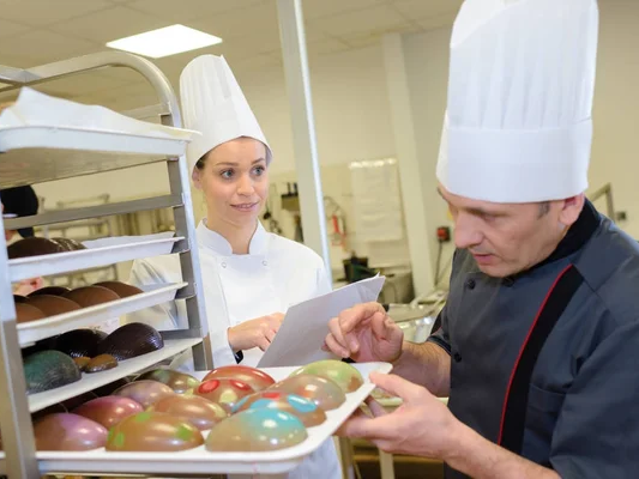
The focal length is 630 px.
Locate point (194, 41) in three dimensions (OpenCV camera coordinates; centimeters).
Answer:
(-89, -142, 451)

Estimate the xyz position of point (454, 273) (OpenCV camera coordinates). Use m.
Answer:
(0.33, 0.08, 1.57)

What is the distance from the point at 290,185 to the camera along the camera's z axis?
5513mm

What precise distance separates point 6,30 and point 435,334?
11.2ft

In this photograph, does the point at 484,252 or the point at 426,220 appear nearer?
the point at 484,252

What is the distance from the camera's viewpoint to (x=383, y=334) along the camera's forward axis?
144 cm

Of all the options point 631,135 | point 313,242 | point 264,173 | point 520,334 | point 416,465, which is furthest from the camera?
point 631,135

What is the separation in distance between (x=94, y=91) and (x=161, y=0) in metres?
2.17

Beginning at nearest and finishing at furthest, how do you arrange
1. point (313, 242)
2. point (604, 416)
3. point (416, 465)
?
point (604, 416)
point (313, 242)
point (416, 465)

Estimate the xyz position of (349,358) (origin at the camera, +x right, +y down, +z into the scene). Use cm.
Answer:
(7, 29, 152)

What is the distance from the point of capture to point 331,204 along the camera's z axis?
18.2 ft

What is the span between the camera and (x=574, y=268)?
115cm

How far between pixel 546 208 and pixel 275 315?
666mm

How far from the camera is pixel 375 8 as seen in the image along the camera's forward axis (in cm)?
432

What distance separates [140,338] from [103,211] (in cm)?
23

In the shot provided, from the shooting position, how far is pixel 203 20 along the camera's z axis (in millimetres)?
4090

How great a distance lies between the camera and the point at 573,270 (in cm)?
116

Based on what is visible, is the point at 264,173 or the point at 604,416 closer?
the point at 604,416

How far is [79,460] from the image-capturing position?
2.55 feet

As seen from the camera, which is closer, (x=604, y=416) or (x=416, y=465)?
(x=604, y=416)

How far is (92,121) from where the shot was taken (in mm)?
837

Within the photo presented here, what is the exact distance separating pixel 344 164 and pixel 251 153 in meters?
3.80

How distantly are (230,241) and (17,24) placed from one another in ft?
9.13
